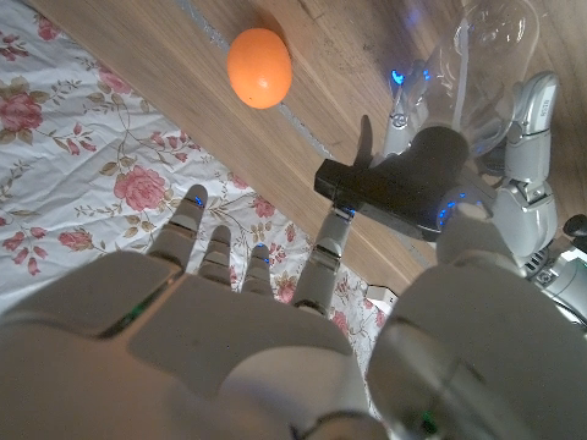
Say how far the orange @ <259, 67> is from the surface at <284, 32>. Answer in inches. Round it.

2 inches

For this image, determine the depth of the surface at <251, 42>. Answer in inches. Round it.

11 inches

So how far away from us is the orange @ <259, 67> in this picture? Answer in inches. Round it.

11 inches

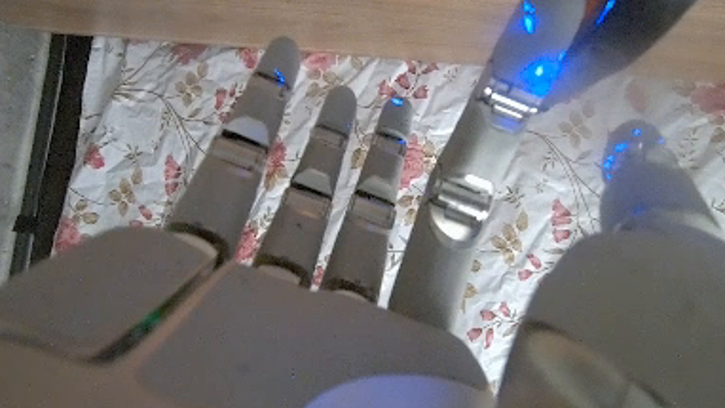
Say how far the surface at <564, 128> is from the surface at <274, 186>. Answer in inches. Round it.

16 inches

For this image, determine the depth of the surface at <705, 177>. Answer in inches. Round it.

21 inches

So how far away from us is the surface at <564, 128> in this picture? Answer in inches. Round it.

23 inches

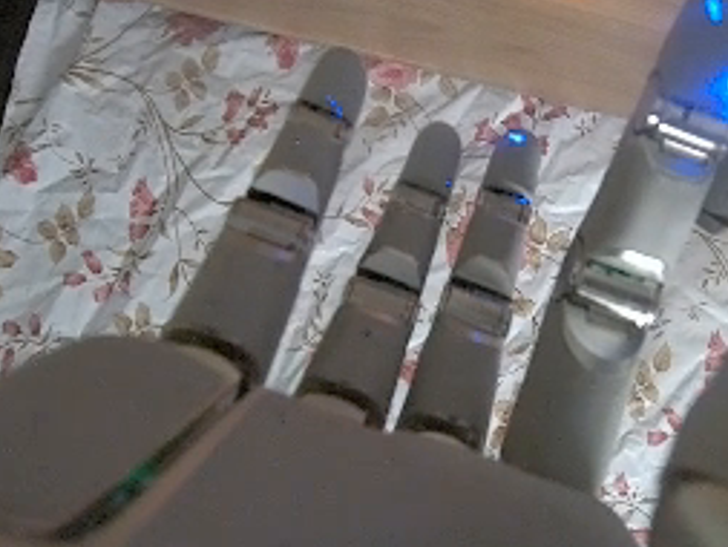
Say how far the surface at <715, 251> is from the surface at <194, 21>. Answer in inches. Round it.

22 inches

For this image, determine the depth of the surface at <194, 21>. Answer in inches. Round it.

27 inches

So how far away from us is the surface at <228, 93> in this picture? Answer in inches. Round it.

27 inches

